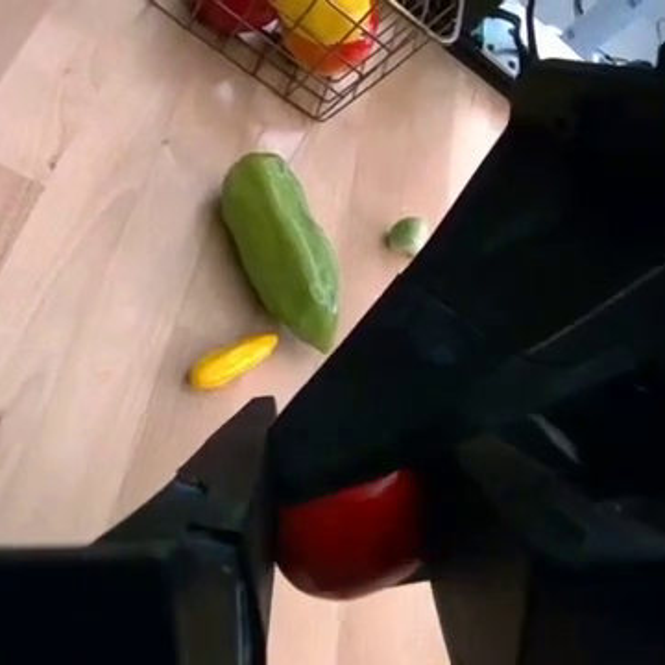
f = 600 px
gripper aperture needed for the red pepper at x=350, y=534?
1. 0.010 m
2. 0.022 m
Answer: 2
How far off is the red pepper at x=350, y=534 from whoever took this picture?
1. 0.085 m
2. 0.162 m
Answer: 1
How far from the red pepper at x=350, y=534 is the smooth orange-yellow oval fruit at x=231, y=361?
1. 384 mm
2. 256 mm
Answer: 2
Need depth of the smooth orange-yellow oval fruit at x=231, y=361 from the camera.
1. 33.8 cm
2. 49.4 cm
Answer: 1
